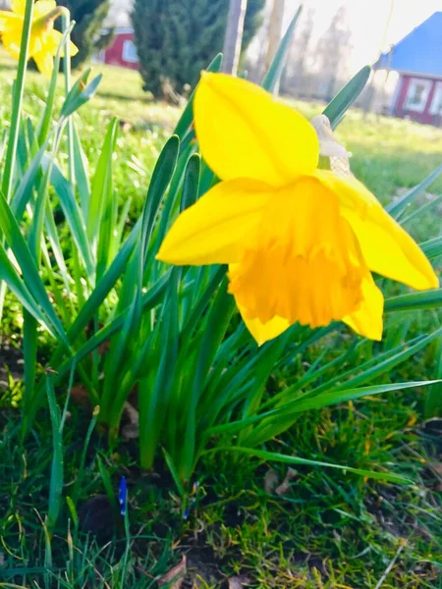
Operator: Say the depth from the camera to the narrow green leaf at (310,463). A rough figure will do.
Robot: Roughly 32 centimeters from the viewpoint.
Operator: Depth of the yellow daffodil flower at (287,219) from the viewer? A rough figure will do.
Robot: I'd estimate 25 centimeters.
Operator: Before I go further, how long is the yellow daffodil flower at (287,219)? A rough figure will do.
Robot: That's around 9 centimeters.
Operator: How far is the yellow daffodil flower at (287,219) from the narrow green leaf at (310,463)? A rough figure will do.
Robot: They're about 11 centimeters apart.
